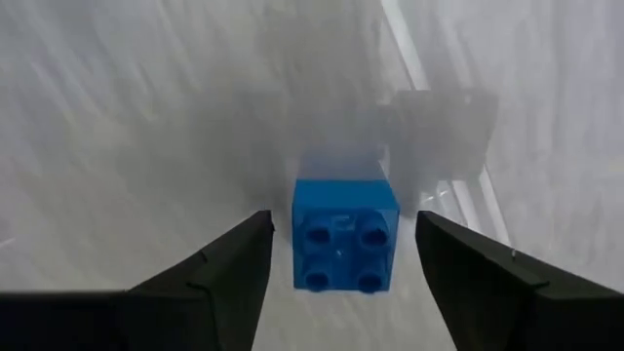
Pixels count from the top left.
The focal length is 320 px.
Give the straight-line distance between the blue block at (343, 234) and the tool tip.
1.2 centimeters
